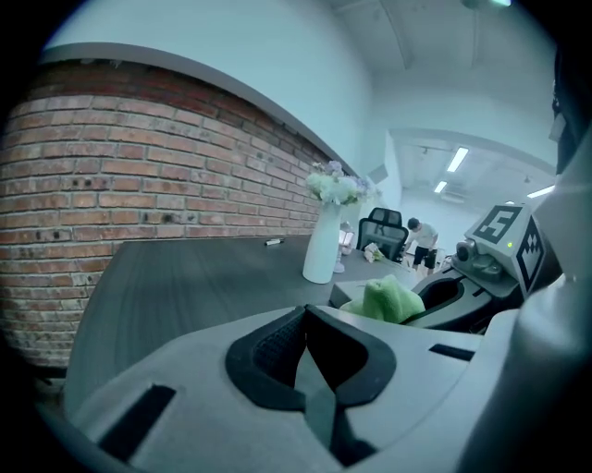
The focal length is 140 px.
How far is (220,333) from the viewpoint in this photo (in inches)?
2.40

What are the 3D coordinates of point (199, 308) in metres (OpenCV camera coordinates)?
(-0.185, 0.130, 0.208)

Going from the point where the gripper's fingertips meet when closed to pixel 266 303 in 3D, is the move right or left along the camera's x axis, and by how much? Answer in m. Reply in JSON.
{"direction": "left", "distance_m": 0.078}

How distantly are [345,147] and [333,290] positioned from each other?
3.783 ft

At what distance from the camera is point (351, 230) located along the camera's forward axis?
0.48 m

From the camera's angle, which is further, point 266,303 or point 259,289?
point 259,289

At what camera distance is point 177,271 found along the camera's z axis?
287 millimetres

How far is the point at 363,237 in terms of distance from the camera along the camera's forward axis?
1.43 m

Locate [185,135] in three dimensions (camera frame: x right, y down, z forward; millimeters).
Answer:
(-455, -406, 388)

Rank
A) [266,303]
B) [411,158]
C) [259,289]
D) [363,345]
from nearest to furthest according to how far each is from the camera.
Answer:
1. [363,345]
2. [266,303]
3. [259,289]
4. [411,158]

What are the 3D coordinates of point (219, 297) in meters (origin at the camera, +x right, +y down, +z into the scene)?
(-0.165, 0.124, 0.251)

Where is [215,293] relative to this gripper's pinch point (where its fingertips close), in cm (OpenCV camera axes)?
(-18.8, 6.6, 15.2)

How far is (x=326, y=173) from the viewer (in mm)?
374

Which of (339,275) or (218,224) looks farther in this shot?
(218,224)

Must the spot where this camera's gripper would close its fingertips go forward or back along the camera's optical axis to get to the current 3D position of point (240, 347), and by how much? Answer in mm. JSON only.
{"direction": "back", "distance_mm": 61}

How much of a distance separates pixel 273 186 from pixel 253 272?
22.20 inches

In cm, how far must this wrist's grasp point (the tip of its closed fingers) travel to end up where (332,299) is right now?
23.2

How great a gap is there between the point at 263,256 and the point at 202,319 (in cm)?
34.3

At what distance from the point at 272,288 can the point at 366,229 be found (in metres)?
1.36

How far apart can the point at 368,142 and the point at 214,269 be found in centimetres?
178.1

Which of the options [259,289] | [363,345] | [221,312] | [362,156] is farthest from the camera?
[362,156]

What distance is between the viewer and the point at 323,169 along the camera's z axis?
38.3cm

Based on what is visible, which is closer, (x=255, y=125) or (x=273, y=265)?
(x=273, y=265)

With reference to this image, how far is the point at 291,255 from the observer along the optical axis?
0.60 metres

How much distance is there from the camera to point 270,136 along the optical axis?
0.67 m

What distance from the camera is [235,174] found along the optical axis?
601 mm

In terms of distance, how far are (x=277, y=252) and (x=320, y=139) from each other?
29.49 inches
